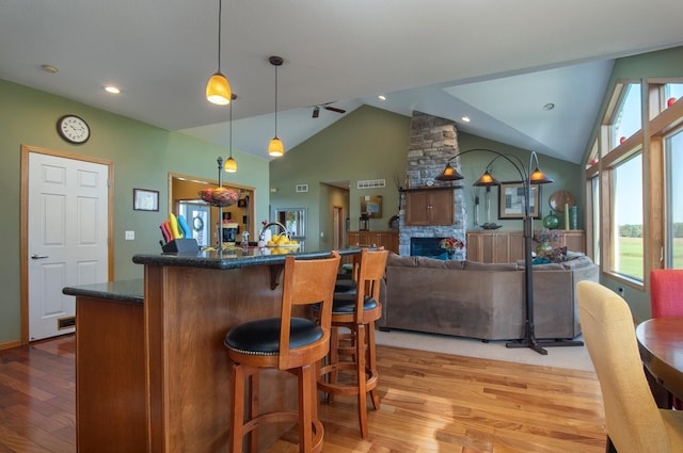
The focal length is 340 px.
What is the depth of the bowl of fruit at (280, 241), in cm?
240.2
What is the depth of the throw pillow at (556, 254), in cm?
391.8
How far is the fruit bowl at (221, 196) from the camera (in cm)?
199.3
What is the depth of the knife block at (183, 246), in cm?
162.4
